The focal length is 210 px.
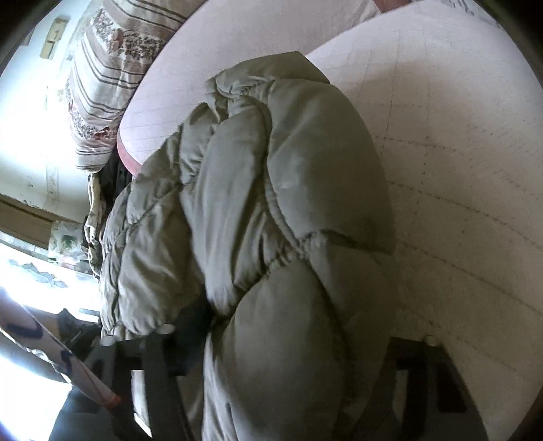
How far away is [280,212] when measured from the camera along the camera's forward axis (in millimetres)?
81

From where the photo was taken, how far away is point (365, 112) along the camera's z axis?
14.0 centimetres

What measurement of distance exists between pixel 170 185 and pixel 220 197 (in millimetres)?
72

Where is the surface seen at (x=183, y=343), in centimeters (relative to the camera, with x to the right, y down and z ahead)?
(-3.4, 4.3, 6.9)

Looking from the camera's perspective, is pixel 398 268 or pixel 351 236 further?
pixel 398 268

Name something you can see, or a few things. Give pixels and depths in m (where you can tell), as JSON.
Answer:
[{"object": "jacket", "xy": [271, 203], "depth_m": 0.084}, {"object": "bright window", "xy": [26, 271]}]

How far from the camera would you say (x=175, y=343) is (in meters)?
0.067

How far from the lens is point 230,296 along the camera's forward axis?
3.47 inches

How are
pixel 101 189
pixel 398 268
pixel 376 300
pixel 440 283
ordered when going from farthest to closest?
pixel 101 189
pixel 398 268
pixel 440 283
pixel 376 300

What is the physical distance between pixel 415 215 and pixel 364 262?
2.74 inches

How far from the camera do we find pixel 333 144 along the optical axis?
76mm

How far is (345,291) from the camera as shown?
6.3 cm

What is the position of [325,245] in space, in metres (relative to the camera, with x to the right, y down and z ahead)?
(0.019, 0.004, 0.070)

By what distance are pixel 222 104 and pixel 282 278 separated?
0.401 feet

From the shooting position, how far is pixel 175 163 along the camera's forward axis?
150 mm

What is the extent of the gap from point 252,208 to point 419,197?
101 millimetres

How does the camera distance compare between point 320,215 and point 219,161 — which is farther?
point 219,161

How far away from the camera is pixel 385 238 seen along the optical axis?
0.236ft
